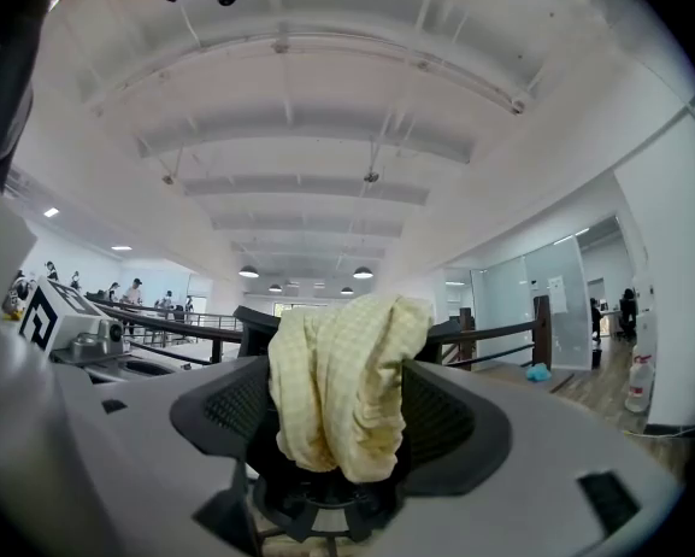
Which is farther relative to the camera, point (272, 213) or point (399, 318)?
point (272, 213)

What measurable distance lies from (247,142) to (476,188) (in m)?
3.870

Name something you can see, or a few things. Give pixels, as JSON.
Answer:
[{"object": "garment", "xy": [341, 381]}]

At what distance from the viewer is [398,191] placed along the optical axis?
11.754ft

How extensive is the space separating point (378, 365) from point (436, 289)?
4.453 meters

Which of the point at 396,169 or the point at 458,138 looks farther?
the point at 396,169

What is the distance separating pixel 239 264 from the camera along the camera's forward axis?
6.111m

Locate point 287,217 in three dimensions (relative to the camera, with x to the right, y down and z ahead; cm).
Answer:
(-154.8, -157.5, 440.3)

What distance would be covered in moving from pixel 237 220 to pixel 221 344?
14.569ft

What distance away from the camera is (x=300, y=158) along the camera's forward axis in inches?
109.03

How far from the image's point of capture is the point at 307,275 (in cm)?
652.6

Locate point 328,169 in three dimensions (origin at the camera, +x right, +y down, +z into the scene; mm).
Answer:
(-340, -2029, 3056)

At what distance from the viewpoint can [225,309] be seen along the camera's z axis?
574.0 centimetres

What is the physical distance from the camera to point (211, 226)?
4405mm

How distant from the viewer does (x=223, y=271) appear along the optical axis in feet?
17.657

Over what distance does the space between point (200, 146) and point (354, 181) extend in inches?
116.54

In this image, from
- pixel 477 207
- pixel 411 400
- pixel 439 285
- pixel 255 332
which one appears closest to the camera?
pixel 411 400

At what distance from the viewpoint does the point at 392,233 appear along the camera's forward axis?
510.2 cm
